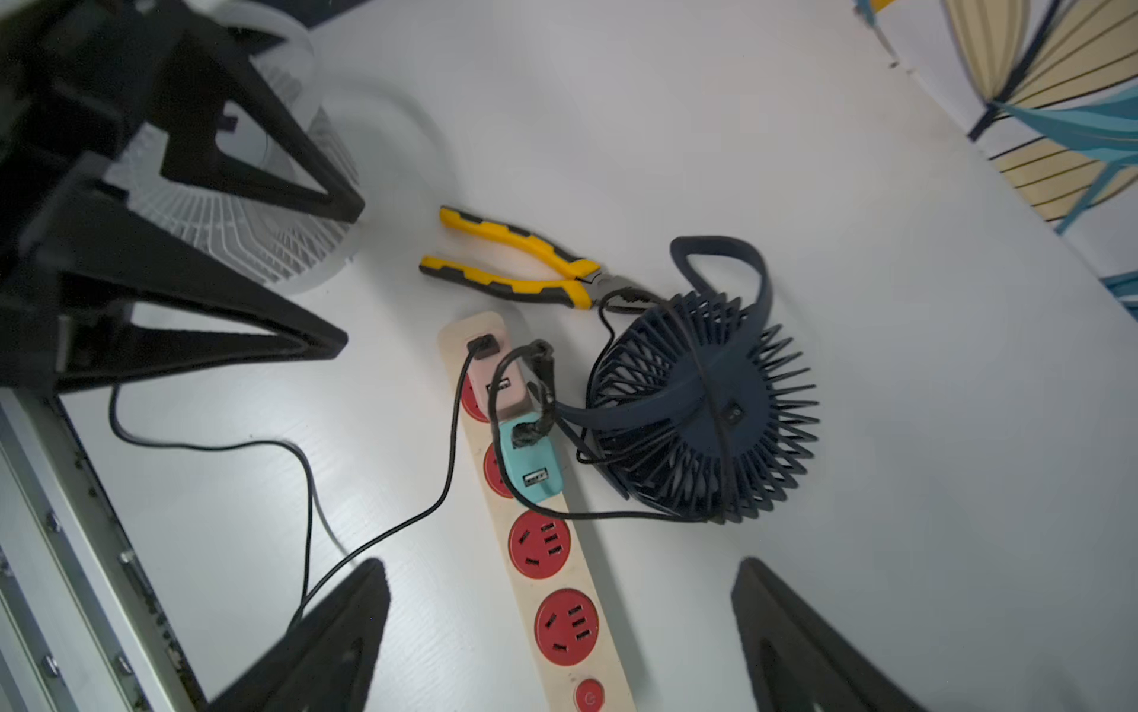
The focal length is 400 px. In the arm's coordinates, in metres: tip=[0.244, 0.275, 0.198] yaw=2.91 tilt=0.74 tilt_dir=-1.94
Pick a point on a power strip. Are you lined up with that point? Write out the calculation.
Power strip: pixel (542, 555)
Going straight down, the gripper lands at: (530, 512)
Offset right in the image ≈ 0.008 m
Offset up in the image ≈ -0.023 m
Image right, in the arm's axes = (cos(yaw), sin(yaw)) = (cos(2.91), sin(2.91)) = (-0.973, 0.230)
Image up, in the arm's axes = (-sin(yaw), cos(yaw)) = (-0.230, -0.973)
Move = offset right × image right + offset up × image up = 0.008 × (-0.973, 0.230) + (-0.023) × (-0.230, -0.973) = (-0.002, 0.024) m
Goal = tip + move = (0.244, 0.275) + (-0.002, 0.024) = (0.242, 0.299) m
Length of the move = √((-0.002)² + 0.024²) = 0.024 m
Lined up (within 0.02 m)? 0.024 ≥ 0.02, so no
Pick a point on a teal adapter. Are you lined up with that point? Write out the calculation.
Teal adapter: pixel (532, 463)
Going straight down, the gripper lands at: (530, 512)
Offset right in the image ≈ -0.002 m
Offset up in the image ≈ 0.026 m
Image right, in the arm's axes = (cos(yaw), sin(yaw)) = (cos(2.91), sin(2.91)) = (-0.973, 0.230)
Image up, in the arm's axes = (-sin(yaw), cos(yaw)) = (-0.230, -0.973)
Move = offset right × image right + offset up × image up = -0.002 × (-0.973, 0.230) + 0.026 × (-0.230, -0.973) = (-0.004, -0.026) m
Goal = tip + move = (0.244, 0.275) + (-0.004, -0.026) = (0.240, 0.249) m
Length of the move = √((-0.004)² + (-0.026)²) = 0.026 m
Lined up (within 0.02 m)? 0.026 ≥ 0.02, so no
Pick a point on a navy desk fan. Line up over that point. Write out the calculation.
Navy desk fan: pixel (696, 425)
Going straight down, the gripper lands at: (530, 512)
Offset right in the image ≈ 0.090 m
Offset up in the image ≈ 0.047 m
Image right, in the arm's axes = (cos(yaw), sin(yaw)) = (cos(2.91), sin(2.91)) = (-0.973, 0.230)
Image up, in the arm's axes = (-sin(yaw), cos(yaw)) = (-0.230, -0.973)
Move = offset right × image right + offset up × image up = 0.090 × (-0.973, 0.230) + 0.047 × (-0.230, -0.973) = (-0.098, -0.025) m
Goal = tip + move = (0.244, 0.275) + (-0.098, -0.025) = (0.146, 0.250) m
Length of the move = √((-0.098)² + (-0.025)²) = 0.101 m
Lined up already (within 0.02 m)? 0.101 ≥ 0.02, so no
